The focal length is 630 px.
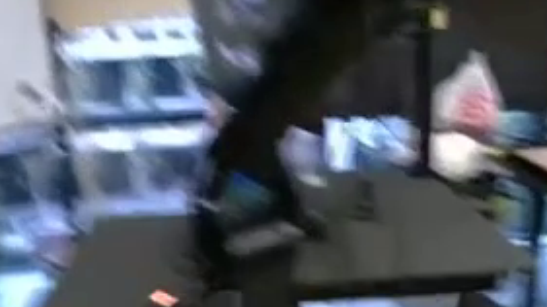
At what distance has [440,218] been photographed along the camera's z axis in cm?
109.5

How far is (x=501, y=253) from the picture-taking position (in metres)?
0.940

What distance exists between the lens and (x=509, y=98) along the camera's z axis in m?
3.342

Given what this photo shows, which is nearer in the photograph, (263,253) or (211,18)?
(263,253)

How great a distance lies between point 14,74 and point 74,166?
0.579 m

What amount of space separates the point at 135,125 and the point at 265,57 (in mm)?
2911

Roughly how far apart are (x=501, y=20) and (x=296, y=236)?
10.044 ft

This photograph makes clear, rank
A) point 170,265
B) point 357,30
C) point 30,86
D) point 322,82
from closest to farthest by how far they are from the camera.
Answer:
point 357,30
point 322,82
point 170,265
point 30,86

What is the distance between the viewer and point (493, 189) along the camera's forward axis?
9.645ft

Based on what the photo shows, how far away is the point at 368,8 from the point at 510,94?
3.232m

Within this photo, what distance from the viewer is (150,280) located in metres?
1.049

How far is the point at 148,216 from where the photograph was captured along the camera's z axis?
4.493 ft

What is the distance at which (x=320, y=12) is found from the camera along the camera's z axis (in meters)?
0.372

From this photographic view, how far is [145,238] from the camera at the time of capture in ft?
4.077

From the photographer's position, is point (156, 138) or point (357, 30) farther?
point (156, 138)

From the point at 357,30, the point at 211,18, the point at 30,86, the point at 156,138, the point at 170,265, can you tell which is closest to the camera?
the point at 357,30

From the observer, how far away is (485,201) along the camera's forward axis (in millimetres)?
2943

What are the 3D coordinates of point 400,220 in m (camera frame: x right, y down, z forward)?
(0.222, 0.118, 1.089)

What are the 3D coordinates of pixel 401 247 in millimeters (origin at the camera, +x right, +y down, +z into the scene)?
(203, 149, 977)

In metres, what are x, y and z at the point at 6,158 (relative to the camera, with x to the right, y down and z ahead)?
(-1.310, 0.029, 3.134)

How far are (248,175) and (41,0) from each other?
8.921 feet

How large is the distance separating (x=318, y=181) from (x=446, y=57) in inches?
86.26

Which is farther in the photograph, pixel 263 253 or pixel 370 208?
pixel 370 208
